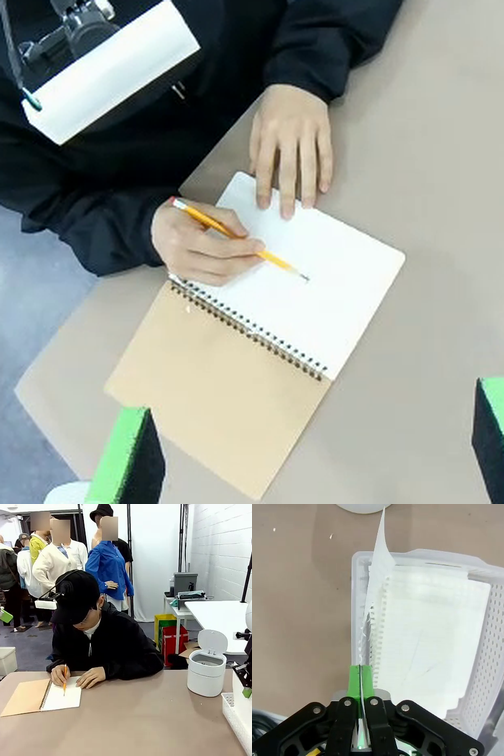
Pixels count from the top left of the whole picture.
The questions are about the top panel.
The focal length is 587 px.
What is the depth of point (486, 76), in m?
0.595
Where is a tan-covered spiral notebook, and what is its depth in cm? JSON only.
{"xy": [266, 319], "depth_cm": 58.2}
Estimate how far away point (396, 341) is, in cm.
54.1
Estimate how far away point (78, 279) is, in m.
1.691
